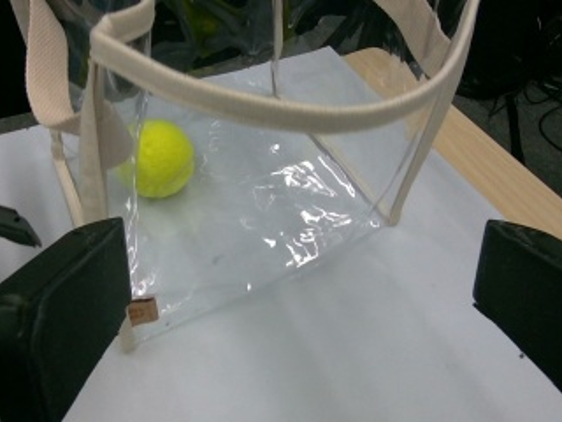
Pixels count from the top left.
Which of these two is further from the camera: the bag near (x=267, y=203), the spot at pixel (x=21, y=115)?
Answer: the spot at pixel (x=21, y=115)
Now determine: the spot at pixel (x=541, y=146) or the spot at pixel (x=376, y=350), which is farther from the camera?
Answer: the spot at pixel (x=541, y=146)
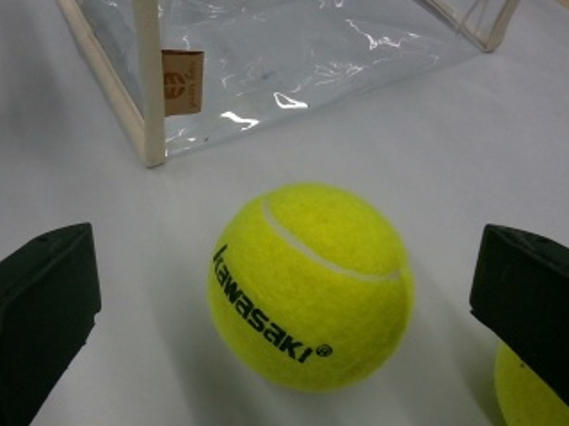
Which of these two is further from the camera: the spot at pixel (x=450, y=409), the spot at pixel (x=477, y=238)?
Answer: the spot at pixel (x=477, y=238)
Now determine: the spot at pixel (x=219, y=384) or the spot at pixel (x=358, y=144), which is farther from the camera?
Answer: the spot at pixel (x=358, y=144)
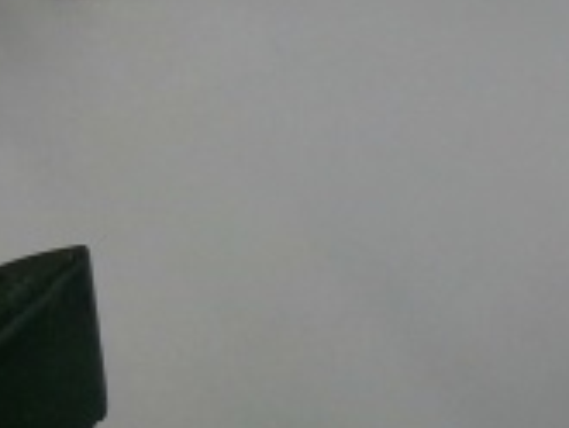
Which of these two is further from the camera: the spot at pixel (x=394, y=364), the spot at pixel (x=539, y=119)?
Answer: the spot at pixel (x=539, y=119)
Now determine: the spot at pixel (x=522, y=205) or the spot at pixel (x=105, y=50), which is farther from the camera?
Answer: the spot at pixel (x=105, y=50)
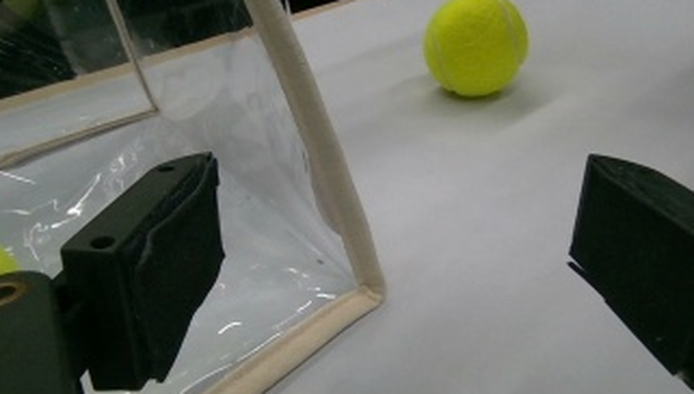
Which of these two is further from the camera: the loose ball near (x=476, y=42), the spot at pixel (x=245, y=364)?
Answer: the loose ball near (x=476, y=42)
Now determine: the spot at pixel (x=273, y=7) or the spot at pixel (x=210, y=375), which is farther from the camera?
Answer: the spot at pixel (x=210, y=375)
